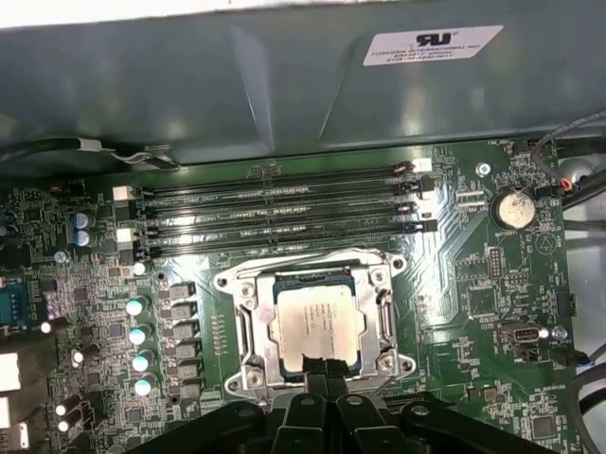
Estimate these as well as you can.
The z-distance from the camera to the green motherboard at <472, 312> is 207 mm.
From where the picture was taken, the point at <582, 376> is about 188 mm away.
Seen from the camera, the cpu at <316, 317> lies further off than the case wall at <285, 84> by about 87 mm.
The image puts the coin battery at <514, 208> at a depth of 201 mm.
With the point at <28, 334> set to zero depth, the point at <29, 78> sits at -101 mm.
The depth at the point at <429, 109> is 147 mm.
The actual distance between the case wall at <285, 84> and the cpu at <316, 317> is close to 123 mm.
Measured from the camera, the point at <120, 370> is 199 mm away.
